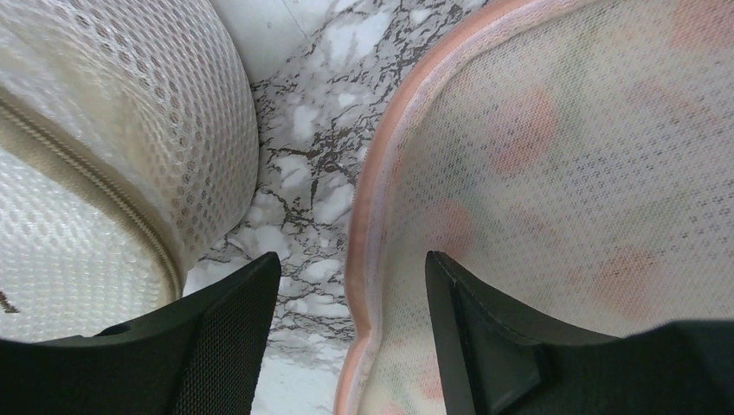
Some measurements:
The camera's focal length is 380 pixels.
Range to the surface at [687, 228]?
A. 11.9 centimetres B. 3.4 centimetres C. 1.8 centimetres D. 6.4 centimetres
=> A. 11.9 centimetres
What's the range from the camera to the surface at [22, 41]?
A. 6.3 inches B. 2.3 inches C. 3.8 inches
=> C. 3.8 inches
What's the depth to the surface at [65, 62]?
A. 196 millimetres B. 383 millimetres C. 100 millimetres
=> C. 100 millimetres
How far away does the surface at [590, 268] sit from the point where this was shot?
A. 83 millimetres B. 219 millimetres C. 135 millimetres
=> C. 135 millimetres
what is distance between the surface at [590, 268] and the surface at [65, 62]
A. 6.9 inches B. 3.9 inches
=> A. 6.9 inches
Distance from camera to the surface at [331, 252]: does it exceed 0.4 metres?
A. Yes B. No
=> B. No
